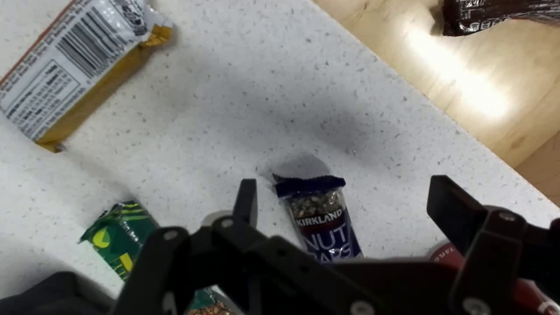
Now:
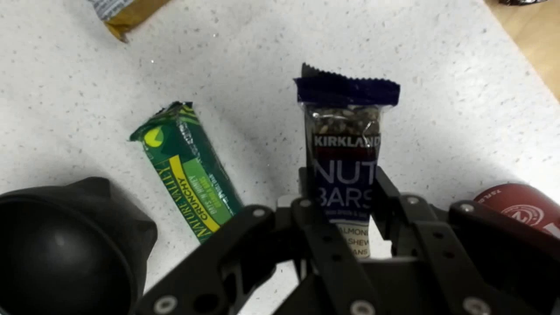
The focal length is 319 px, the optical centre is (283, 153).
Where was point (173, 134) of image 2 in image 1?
[119, 234]
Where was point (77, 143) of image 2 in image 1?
[39, 243]
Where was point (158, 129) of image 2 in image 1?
[104, 231]
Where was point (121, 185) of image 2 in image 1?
[87, 276]
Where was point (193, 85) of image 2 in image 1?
[135, 180]
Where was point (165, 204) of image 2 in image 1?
hidden
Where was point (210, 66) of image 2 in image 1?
[147, 161]
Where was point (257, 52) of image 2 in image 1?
[189, 144]
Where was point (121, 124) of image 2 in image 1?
[75, 222]
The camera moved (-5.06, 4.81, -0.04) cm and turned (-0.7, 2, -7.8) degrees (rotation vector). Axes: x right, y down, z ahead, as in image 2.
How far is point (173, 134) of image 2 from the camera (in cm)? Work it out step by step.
Same point in image 1: (119, 234)
Lens distortion: small
Without the rotation = (119, 234) rotated by (0.7, -2, 7.8) degrees = (96, 207)
Disparity in x = 96 − 173 = -77 px
Pixels from centre = 96 − 283 = -187 px
Depth = (focal length × move right − pixels from centre × move ahead) ÷ disparity = (319 × (-5.06) − (-187) × (-0.04)) ÷ (-77) = (-1614.14 − 7.48) ÷ (-77) = -1621.62 ÷ (-77) = 21.1 cm
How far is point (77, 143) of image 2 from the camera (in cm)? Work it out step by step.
Same point in image 1: (39, 243)
Lens distortion: small
Without the rotation = (39, 243) rotated by (0.7, -2, 7.8) degrees = (12, 206)
Disparity in x = 12 − 77 = -65 px
Pixels from centre = 12 − 283 = -271 px
Depth = (focal length × move right − pixels from centre × move ahead) ÷ disparity = (319 × (-5.06) − (-271) × (-0.04)) ÷ (-65) = (-1614.14 − 10.84) ÷ (-65) = -1624.98 ÷ (-65) = 25.0 cm
